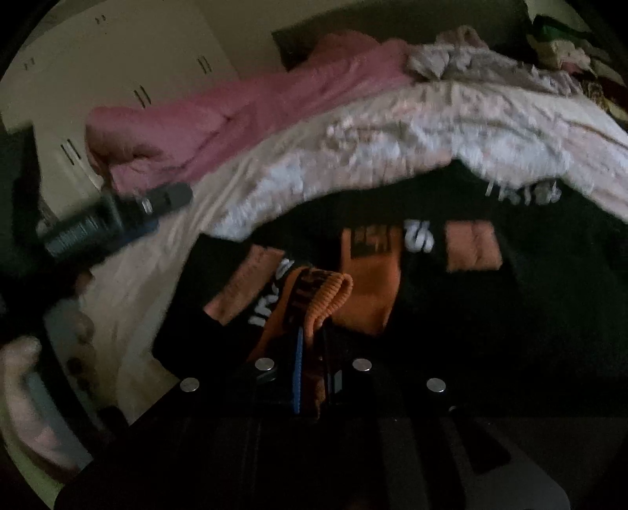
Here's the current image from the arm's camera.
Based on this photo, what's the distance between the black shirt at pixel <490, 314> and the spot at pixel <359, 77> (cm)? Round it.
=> About 80 cm
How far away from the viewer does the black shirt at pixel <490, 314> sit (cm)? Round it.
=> About 11 cm
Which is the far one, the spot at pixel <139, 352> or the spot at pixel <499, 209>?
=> The spot at pixel <139, 352>
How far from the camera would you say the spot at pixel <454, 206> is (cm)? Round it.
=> About 18 cm
